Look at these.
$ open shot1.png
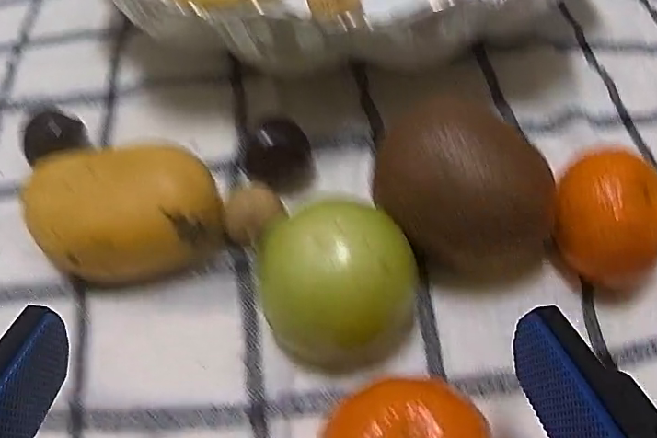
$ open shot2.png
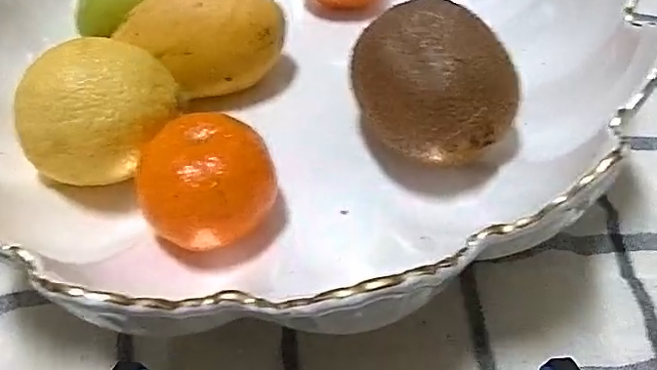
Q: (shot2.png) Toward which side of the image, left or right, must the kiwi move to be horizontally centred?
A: left
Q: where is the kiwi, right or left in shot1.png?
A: right
